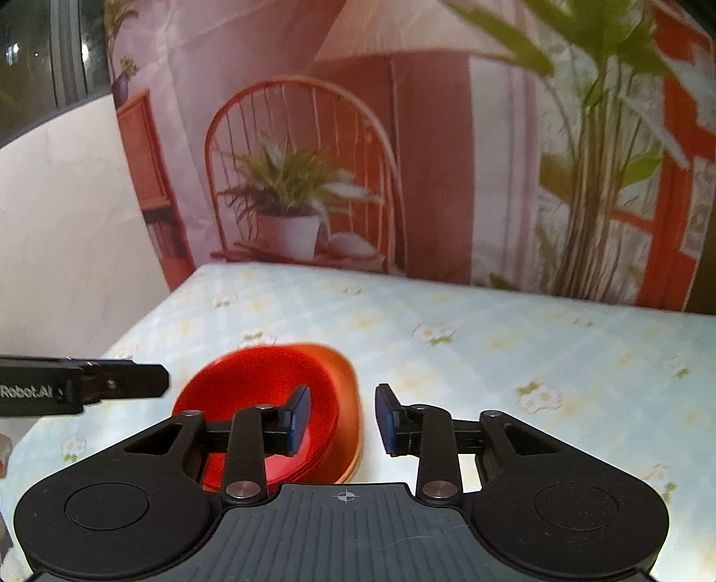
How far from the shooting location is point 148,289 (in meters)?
1.021

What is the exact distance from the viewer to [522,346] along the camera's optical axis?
1.044ft

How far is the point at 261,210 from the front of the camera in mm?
609

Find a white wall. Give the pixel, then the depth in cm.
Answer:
(67,224), 72.9 cm

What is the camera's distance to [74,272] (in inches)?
31.42

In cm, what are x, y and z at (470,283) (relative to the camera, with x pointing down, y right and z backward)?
(-5.0, 20.7, -51.0)

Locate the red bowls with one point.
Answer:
(251, 380)

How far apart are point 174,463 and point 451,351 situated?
307 mm

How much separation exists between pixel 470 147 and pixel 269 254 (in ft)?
1.419

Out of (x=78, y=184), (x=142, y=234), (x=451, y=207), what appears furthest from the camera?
(x=142, y=234)

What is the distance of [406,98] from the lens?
381 millimetres

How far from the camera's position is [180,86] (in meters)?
0.503

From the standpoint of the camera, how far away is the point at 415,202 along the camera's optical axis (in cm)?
47.4

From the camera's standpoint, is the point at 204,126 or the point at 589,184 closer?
the point at 589,184

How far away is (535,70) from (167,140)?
716 millimetres

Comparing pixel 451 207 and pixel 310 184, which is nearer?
pixel 451 207

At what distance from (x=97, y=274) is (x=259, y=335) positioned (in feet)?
2.788

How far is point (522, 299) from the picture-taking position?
0.392m

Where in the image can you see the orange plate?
(346,394)

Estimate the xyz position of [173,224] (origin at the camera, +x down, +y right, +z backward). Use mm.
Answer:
(-227, -428, -750)
